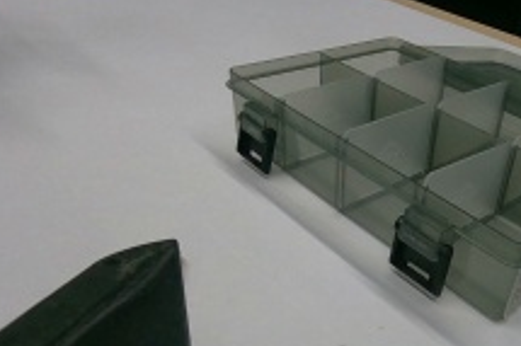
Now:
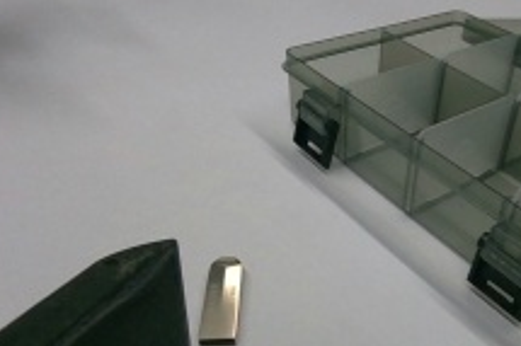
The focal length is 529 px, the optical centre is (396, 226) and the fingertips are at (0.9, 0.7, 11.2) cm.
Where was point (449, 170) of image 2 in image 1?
[375, 167]
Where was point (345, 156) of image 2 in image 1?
[284, 163]
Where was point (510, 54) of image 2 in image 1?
[439, 73]
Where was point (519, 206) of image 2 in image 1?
[429, 190]
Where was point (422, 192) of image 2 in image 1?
[351, 188]
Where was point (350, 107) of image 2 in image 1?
[285, 116]
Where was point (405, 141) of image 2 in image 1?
[333, 141]
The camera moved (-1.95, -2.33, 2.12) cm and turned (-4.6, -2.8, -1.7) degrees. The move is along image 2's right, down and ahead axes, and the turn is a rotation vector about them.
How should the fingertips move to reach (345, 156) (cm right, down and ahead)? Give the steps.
In image 1: (284, 163)
Lens distortion: small
Without the rotation = (284, 163) rotated by (4.6, 2.8, 1.7) degrees = (312, 117)
Parallax in y = 117 - 156 = -39 px
Pixels from centre = 117 - 226 = -109 px
Depth = (focal length · move down - pixels from centre · move ahead) / parallax = (529 · (-2.33) - (-109) · 2.12) / (-39) = (-1232.57 - (-231.08)) / (-39) = -1001.49 / (-39) = 25.7 cm
Right of the camera = (x - centre x) · depth / focal length = (345 - 396) · 25.7 / 529 = -2.5 cm
Down from the camera = (y - centre y) · depth / focal length = (156 - 226) · 25.7 / 529 = -3.4 cm
Offset = (right, down, depth) - fingertips = (-2.5, -3.4, 25.7) - (0.9, 0.7, 11.2) = (-3.4, -4.1, 14.5) cm
Is that point where the fingertips would close? no
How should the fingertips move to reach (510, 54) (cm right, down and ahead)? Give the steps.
In image 1: (439, 73)
Lens distortion: small
Without the rotation = (439, 73) rotated by (4.6, 2.8, 1.7) degrees = (472, 27)
Parallax in x = 472 - 510 = -38 px
Pixels from centre = 472 - 396 = 76 px
Depth = (focal length · move right - pixels from centre · move ahead) / parallax = (529 · (-1.95) - 76 · 2.12) / (-38) = (-1031.55 - 161.12) / (-38) = -1192.67 / (-38) = 31.4 cm
Right of the camera = (x - centre x) · depth / focal length = (510 - 396) · 31.4 / 529 = 6.8 cm
Down from the camera = (y - centre y) · depth / focal length = (54 - 226) · 31.4 / 529 = -10.2 cm
Offset = (right, down, depth) - fingertips = (6.8, -10.2, 31.4) - (0.9, 0.7, 11.2) = (5.9, -10.9, 20.2) cm
Is that point where the fingertips would close? no
